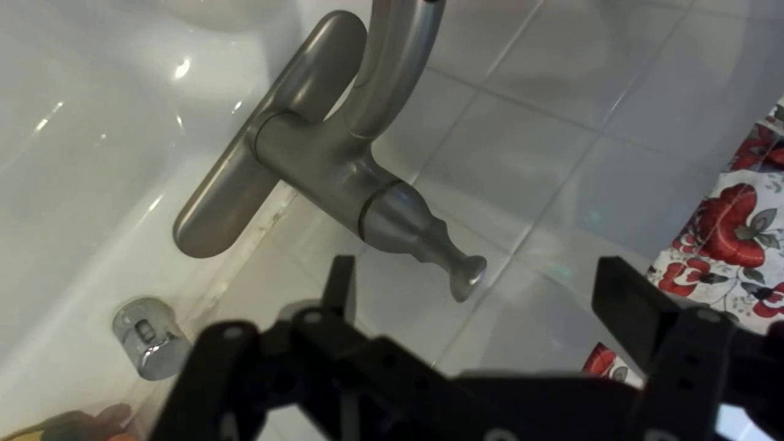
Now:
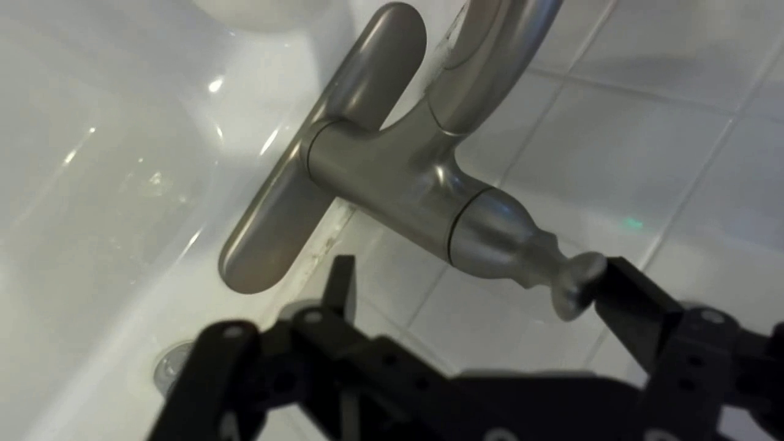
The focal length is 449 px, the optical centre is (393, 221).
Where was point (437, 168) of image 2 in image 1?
[351, 163]
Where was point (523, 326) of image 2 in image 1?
[425, 293]
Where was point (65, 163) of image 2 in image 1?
[36, 130]
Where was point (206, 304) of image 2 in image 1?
[161, 265]
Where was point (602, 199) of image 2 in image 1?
[495, 193]
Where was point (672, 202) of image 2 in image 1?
[544, 199]
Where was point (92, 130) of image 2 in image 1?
[60, 104]
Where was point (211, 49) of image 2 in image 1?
[171, 44]
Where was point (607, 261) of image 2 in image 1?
on the gripper
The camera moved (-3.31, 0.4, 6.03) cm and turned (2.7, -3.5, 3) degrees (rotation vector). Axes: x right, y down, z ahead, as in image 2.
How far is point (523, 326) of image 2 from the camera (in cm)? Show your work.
Match in image 1: (425, 293)
Lens distortion: small
With the camera's turn undone = (425, 293) rotated by (-2.7, 3.5, -3) degrees = (457, 313)
Disparity in x = 457 - 523 = -66 px
Pixels from centre = 457 - 393 = 64 px
Depth = (focal length · move right - pixels from centre · move ahead) / disparity = (449 · (-3.31) - 64 · 6.03) / (-66) = (-1486.19 - 385.92) / (-66) = -1872.11 / (-66) = 28.4 cm
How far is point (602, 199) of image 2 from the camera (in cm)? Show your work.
Match in image 1: (495, 193)
Lens distortion: small
With the camera's turn undone = (495, 193) rotated by (-2.7, 3.5, -3) degrees = (523, 208)
Disparity in x = 523 - 602 = -79 px
Pixels from centre = 523 - 393 = 130 px
Depth = (focal length · move right - pixels from centre · move ahead) / disparity = (449 · (-3.31) - 130 · 6.03) / (-79) = (-1486.19 - 783.9) / (-79) = -2270.09 / (-79) = 28.7 cm
